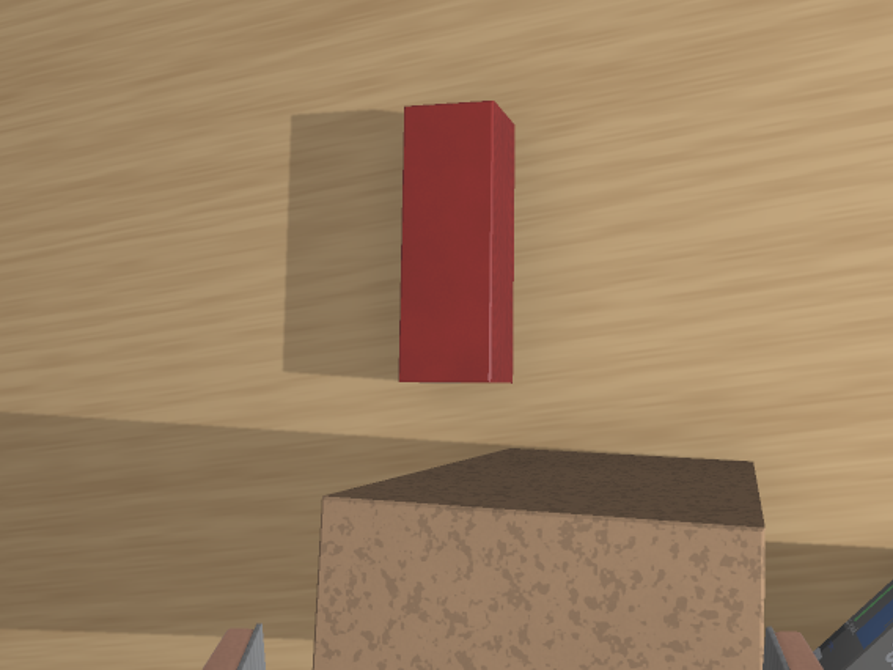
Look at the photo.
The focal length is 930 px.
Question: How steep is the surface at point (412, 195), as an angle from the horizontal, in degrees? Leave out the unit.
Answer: 0

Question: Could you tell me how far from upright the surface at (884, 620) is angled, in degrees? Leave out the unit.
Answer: 1

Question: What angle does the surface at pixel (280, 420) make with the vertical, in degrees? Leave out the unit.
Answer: 90

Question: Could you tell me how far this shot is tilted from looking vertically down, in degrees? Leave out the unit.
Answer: 18

